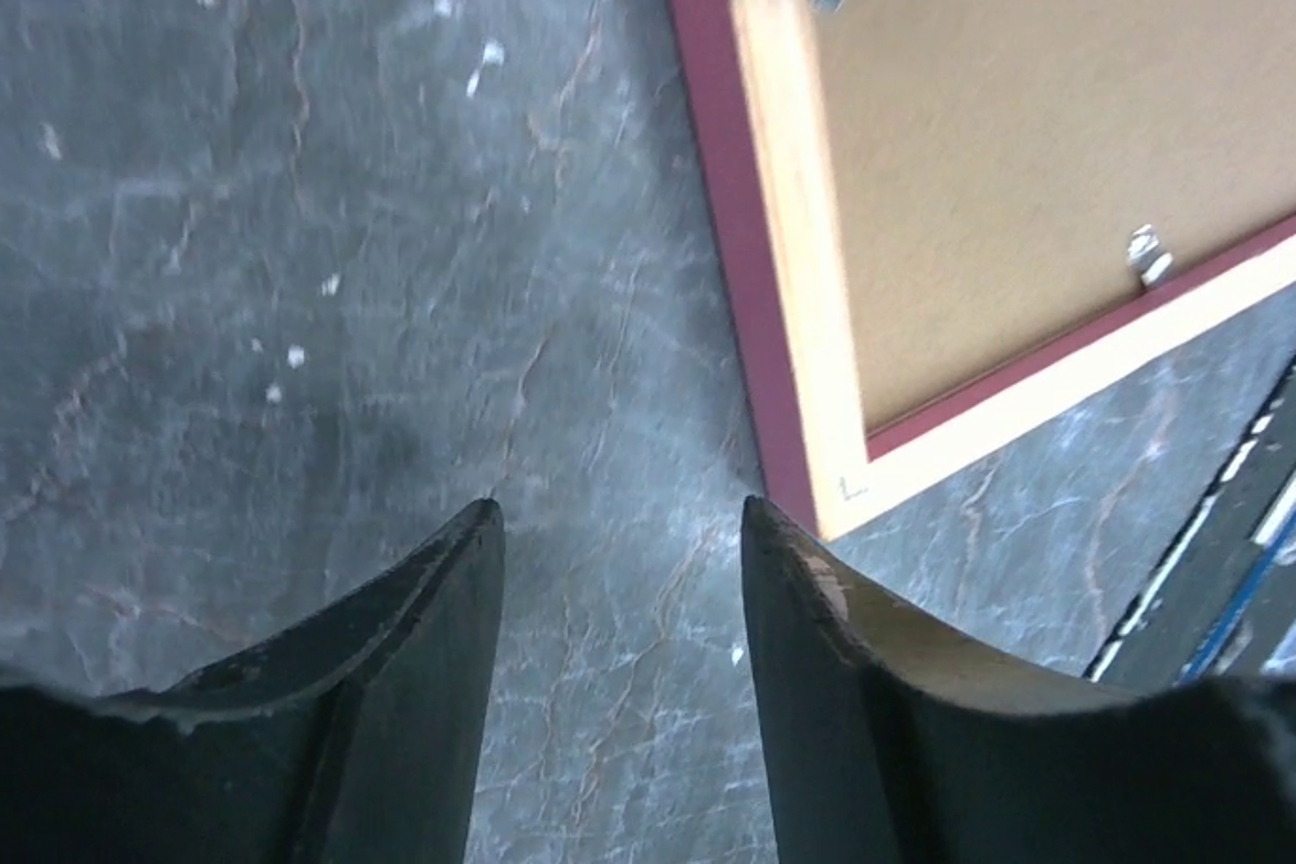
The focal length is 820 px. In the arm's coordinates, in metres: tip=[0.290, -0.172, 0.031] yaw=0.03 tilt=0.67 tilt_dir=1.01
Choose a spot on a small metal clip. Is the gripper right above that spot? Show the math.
Small metal clip: pixel (1147, 255)
Going straight down, the gripper lands at: (572, 468)
Gap right in the picture ~ 0.159 m
Gap up in the picture ~ 0.034 m
Picture right, in the arm's axes = (cos(yaw), sin(yaw)) = (cos(0.03), sin(0.03)) = (1.000, 0.030)
Picture up, in the arm's axes = (-sin(yaw), cos(yaw)) = (-0.030, 1.000)
Move = gap right * picture right + gap up * picture up = 0.159 * (1.000, 0.030) + 0.034 * (-0.030, 1.000) = (0.158, 0.039) m
Goal = tip + move = (0.290, -0.172) + (0.158, 0.039) = (0.448, -0.133) m
Distance to move = sqrt(0.158**2 + 0.039**2) = 0.163 m
Lined up (within 0.02 m)? 0.163 >= 0.02, so no
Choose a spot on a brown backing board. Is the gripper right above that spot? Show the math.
Brown backing board: pixel (1080, 99)
Going straight down, the gripper lands at: (572, 468)
Gap right in the picture ~ 0.123 m
Gap up in the picture ~ 0.072 m
Picture right, in the arm's axes = (cos(yaw), sin(yaw)) = (cos(0.03), sin(0.03)) = (1.000, 0.030)
Picture up, in the arm's axes = (-sin(yaw), cos(yaw)) = (-0.030, 1.000)
Move = gap right * picture right + gap up * picture up = 0.123 * (1.000, 0.030) + 0.072 * (-0.030, 1.000) = (0.121, 0.076) m
Goal = tip + move = (0.290, -0.172) + (0.121, 0.076) = (0.411, -0.096) m
Distance to move = sqrt(0.121**2 + 0.076**2) = 0.143 m
Lined up (within 0.02 m)? 0.143 >= 0.02, so no
